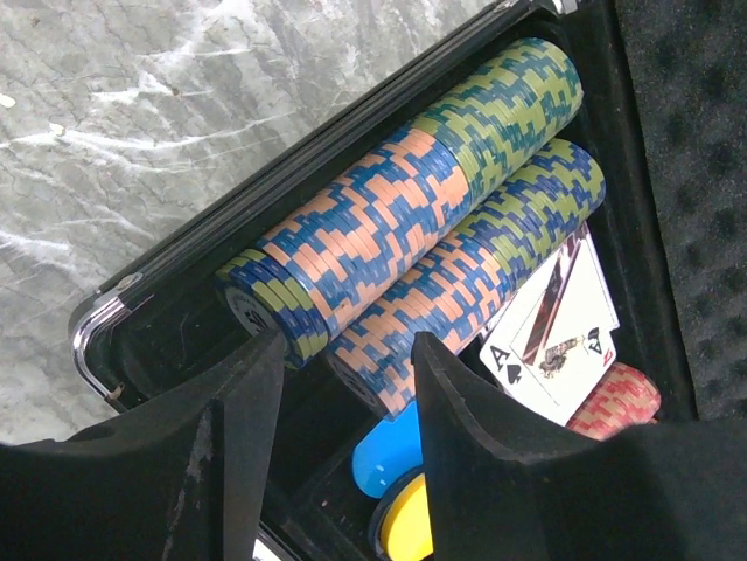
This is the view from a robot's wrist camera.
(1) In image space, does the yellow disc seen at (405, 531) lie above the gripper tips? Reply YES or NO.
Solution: NO
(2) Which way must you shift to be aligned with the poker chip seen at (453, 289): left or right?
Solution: right
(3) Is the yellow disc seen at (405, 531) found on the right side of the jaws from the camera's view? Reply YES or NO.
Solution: YES
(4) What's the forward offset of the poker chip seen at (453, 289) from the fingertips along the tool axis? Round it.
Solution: around 3 centimetres
